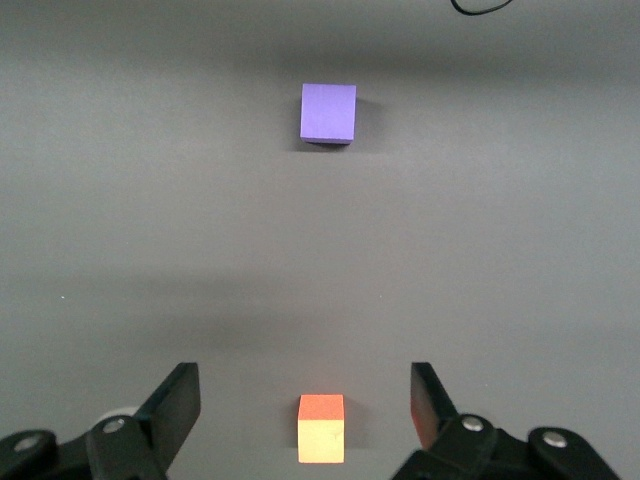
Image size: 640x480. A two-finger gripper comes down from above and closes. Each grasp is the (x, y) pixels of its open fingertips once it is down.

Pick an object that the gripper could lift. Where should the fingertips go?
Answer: [[295, 115], [361, 117]]

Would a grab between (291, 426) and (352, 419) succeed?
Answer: Yes

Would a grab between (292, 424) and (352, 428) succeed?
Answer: Yes

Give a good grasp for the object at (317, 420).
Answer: [[293, 427], [350, 426]]

